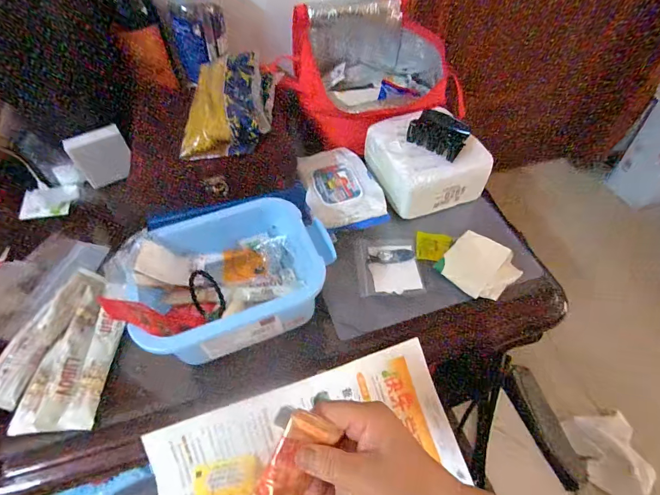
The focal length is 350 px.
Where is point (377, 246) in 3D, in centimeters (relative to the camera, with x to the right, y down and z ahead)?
(6.8, -0.2, 48.7)

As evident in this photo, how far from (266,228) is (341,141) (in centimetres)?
22.0

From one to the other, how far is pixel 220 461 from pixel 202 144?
37.8cm

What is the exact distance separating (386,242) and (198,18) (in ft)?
1.476

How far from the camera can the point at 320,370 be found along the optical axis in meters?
0.408

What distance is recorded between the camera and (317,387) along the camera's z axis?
40.5cm

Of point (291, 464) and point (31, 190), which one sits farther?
point (31, 190)

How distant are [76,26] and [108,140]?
159 mm

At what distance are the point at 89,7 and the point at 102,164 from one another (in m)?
0.222

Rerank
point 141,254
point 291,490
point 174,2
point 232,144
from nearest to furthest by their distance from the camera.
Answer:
point 291,490 < point 141,254 < point 232,144 < point 174,2

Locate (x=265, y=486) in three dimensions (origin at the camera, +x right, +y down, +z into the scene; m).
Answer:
(-0.048, 0.178, 0.260)

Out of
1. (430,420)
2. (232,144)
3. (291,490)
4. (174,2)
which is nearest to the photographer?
(291,490)

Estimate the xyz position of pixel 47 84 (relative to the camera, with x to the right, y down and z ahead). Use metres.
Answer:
(-0.422, -0.244, 0.519)

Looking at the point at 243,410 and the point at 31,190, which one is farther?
the point at 31,190

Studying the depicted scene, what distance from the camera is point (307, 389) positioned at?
403 millimetres

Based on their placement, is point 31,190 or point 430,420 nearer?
point 430,420

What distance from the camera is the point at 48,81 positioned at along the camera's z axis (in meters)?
0.517

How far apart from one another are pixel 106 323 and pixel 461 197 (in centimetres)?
51.0

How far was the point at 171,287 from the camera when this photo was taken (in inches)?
15.79

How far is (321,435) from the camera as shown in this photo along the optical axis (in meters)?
0.269

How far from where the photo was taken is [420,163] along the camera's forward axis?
485mm

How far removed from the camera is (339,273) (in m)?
0.449

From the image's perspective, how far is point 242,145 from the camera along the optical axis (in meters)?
0.463
